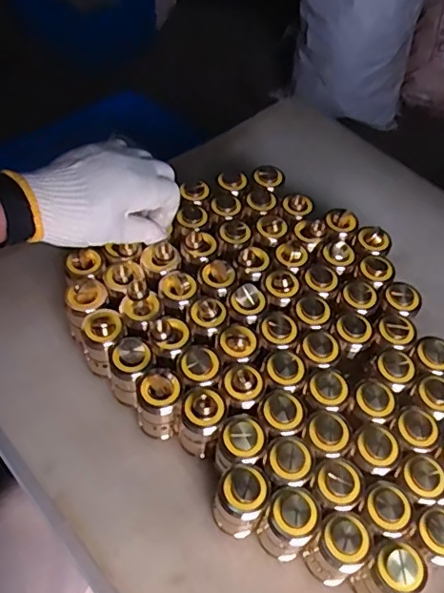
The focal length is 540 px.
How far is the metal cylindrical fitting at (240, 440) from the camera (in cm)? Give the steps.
Endpoints: (251, 416), (220, 473)
Physical span ≈ 5.3 cm
Apparent span = sqrt((251 - 220)^2 + (473 - 416)^2) = 65 px
Distance = focal length * physical span / apparent span = 540 * 5.3 / 65 = 44.0 cm
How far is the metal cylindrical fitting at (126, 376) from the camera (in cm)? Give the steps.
Endpoints: (141, 339), (117, 400)
Physical span ≈ 5.8 cm
Apparent span = sqrt((141 - 117)^2 + (400 - 339)^2) = 66 px
Distance = focal length * physical span / apparent span = 540 * 5.8 / 66 = 47.5 cm
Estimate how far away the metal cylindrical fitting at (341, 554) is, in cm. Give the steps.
Endpoints: (360, 518), (319, 581)
Physical span ≈ 5.6 cm
Apparent span = sqrt((360 - 319)^2 + (581 - 518)^2) = 75 px
Distance = focal length * physical span / apparent span = 540 * 5.6 / 75 = 40.3 cm
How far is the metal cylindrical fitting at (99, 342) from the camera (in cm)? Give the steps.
Endpoints: (113, 310), (90, 370)
Physical span ≈ 5.8 cm
Apparent span = sqrt((113 - 90)^2 + (370 - 310)^2) = 64 px
Distance = focal length * physical span / apparent span = 540 * 5.8 / 64 = 48.9 cm
